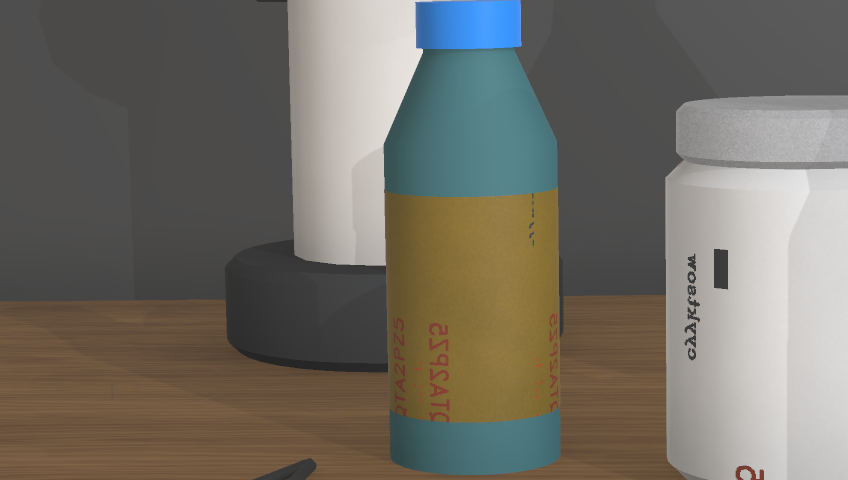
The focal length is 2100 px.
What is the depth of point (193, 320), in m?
0.862
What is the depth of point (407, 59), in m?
0.752
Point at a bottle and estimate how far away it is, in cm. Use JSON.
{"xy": [472, 252], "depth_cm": 57.9}
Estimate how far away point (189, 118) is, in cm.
90.8
